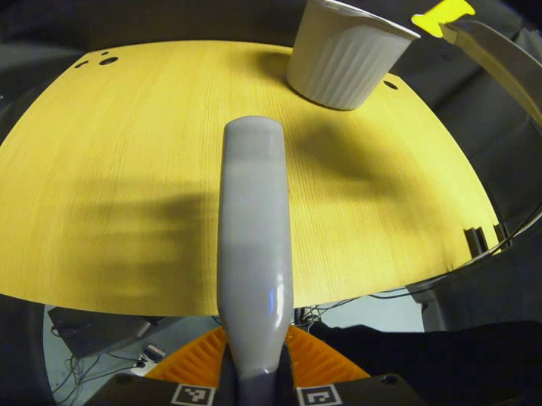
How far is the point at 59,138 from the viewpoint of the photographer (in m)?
0.272

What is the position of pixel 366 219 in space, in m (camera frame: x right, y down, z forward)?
(0.135, 0.025, 0.322)

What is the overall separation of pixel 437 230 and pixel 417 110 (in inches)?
18.54

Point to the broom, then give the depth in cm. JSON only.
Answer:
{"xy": [254, 243], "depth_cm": 10.7}

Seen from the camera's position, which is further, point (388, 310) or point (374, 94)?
point (388, 310)

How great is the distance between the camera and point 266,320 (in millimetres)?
93

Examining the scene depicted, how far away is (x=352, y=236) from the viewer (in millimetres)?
301

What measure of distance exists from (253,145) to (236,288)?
8.5 centimetres

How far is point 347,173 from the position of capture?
35.7cm

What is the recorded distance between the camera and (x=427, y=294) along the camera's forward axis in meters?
1.130

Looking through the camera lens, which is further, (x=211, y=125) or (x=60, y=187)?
(x=211, y=125)

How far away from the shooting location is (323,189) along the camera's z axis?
33.0 cm

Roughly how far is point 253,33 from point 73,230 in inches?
28.08

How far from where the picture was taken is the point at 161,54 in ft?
1.478

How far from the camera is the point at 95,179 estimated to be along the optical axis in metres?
0.258

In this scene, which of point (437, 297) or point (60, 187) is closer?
point (60, 187)

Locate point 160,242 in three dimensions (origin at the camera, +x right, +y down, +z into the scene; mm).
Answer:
(-120, 48, 242)

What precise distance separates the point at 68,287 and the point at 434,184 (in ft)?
2.063
